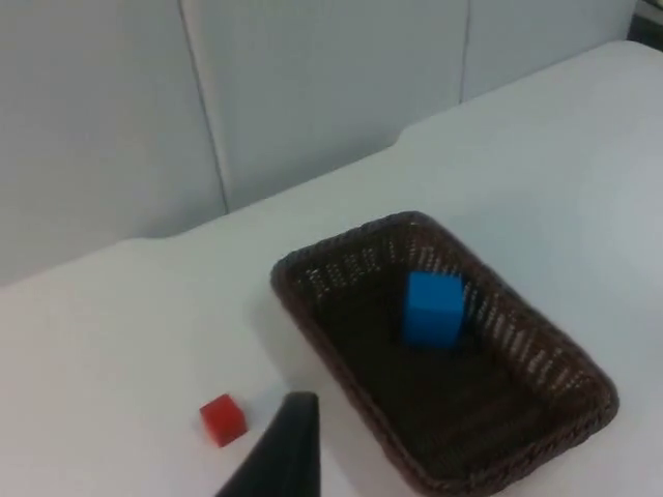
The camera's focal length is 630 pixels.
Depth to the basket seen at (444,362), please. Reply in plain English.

Depth: 603 mm.

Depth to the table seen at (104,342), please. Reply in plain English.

Depth: 652 mm.

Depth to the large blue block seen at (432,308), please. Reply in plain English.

Depth: 582 mm.

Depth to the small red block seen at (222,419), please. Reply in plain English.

Depth: 545 mm.

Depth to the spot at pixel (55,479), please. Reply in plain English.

Depth: 541 mm.

